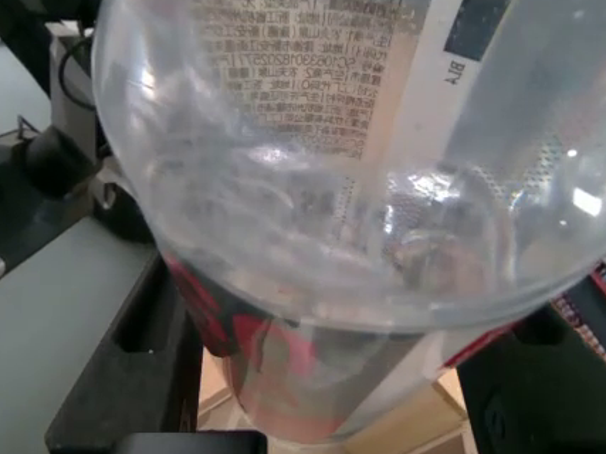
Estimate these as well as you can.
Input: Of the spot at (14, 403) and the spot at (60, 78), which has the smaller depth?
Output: spot at (60, 78)
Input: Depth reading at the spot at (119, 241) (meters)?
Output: 1.8
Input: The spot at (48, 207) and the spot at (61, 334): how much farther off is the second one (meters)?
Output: 0.8
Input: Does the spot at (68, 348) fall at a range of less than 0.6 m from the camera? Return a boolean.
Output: False
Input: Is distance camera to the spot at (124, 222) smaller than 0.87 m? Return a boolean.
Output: False
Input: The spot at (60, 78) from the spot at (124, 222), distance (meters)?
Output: 1.4
